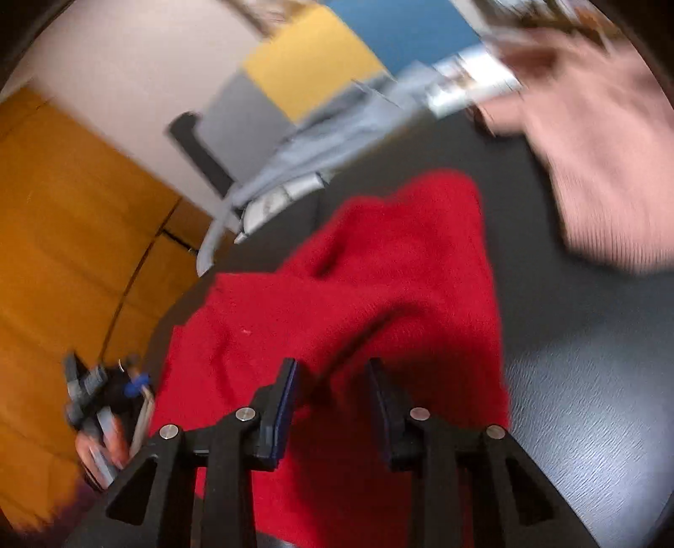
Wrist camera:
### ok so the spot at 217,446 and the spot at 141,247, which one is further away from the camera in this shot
the spot at 141,247

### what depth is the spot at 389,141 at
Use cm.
33.1cm

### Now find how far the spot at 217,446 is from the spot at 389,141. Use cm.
40.1cm

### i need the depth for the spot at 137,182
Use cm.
106.6cm

